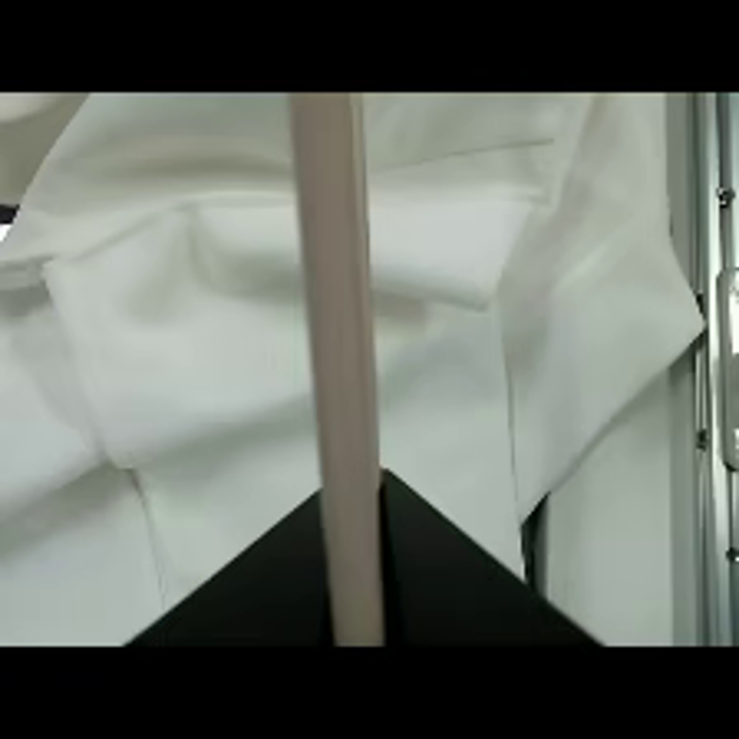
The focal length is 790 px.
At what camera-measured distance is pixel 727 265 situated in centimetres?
37.9

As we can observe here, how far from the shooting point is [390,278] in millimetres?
364

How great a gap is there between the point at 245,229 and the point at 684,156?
0.731ft

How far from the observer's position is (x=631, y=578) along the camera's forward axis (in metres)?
0.362

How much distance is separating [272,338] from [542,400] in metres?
0.129

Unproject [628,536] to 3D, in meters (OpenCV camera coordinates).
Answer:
(0.131, 0.071, 0.366)

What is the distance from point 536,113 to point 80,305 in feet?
0.778

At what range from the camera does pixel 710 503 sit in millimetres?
364

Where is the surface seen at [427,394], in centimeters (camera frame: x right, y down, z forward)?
(3.8, 0.6, 36.7)

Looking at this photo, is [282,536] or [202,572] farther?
[202,572]

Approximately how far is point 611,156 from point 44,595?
0.333m

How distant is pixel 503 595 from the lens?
0.227ft

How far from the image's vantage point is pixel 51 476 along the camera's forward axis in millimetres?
340

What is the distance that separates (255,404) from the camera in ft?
1.186

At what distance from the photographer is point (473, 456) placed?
0.364 m

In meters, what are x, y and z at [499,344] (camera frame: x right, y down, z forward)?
(0.073, -0.018, 0.372)

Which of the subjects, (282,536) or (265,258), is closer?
(282,536)

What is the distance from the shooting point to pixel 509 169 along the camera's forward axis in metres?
0.387

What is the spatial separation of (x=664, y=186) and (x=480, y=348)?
0.121m

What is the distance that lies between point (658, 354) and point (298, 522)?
0.320 metres
